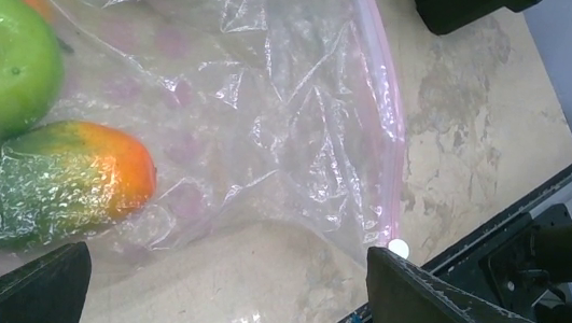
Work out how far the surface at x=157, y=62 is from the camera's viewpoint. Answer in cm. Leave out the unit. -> 33.6
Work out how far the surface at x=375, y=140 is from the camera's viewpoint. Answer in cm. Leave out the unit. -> 30.9
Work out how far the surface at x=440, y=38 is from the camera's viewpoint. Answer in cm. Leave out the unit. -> 56.7
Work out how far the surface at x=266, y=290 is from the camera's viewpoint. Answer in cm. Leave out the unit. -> 34.1
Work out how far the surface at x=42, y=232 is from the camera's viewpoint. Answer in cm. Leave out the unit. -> 21.8
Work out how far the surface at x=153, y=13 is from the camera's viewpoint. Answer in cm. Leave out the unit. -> 34.5
